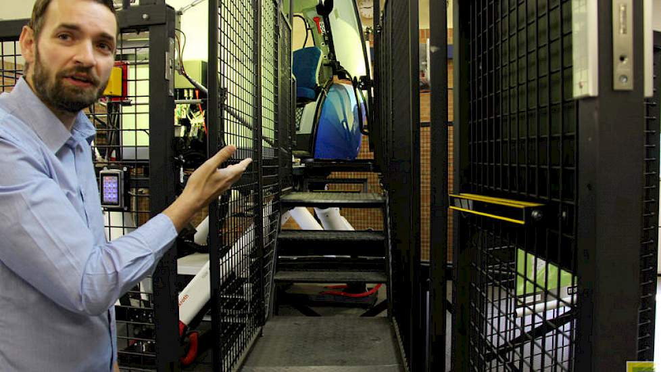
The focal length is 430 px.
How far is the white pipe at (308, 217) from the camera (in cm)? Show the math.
Endpoints: (289, 211), (323, 229)
True size: about 35.0 cm
Size in the image = sqrt((323 - 289)^2 + (229 - 211)^2) = 38 px
Depth = focal length * true size / size in the image = 430 * 35.0 / 38 = 396.1 cm
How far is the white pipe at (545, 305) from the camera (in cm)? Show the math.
Endpoints: (515, 313), (575, 299)
True size: about 12.0 cm
Size in the image = sqrt((575 - 515)^2 + (313 - 299)^2) = 62 px
Depth = focal length * true size / size in the image = 430 * 12.0 / 62 = 83.2 cm
